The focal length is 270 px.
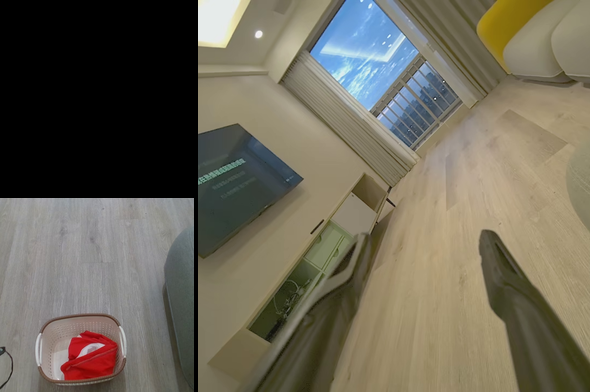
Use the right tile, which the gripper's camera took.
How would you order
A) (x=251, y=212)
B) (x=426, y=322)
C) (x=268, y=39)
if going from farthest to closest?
(x=268, y=39)
(x=251, y=212)
(x=426, y=322)

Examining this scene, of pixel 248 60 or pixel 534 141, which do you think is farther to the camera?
pixel 248 60

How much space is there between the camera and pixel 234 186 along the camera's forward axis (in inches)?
78.95

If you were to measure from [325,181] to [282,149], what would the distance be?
0.517m

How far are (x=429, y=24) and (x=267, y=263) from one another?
308.9 centimetres

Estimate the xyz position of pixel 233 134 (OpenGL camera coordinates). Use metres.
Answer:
(-1.305, 0.502, -2.348)

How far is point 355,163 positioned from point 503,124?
217.3 cm

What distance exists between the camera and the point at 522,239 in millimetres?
916

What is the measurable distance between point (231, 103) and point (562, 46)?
2.841 metres

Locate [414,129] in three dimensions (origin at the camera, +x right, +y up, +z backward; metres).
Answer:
(0.304, 0.966, -3.934)

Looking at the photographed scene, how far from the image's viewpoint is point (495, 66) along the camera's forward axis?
321.9cm

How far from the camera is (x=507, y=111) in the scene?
2.131 m

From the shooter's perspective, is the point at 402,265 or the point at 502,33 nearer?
the point at 402,265

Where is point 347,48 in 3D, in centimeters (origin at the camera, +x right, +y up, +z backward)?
(-60.3, 194.1, -362.0)

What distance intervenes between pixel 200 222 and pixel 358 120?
2.474 meters

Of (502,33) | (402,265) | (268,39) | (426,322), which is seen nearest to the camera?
(426,322)

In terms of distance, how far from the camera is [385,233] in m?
2.458

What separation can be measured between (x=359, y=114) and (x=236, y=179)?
2047 millimetres

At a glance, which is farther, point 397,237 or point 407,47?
point 407,47

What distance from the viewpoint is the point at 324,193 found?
2.786 metres

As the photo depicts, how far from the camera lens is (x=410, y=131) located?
155.83 inches

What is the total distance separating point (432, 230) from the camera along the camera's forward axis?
5.367 feet

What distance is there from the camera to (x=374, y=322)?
1.420 m
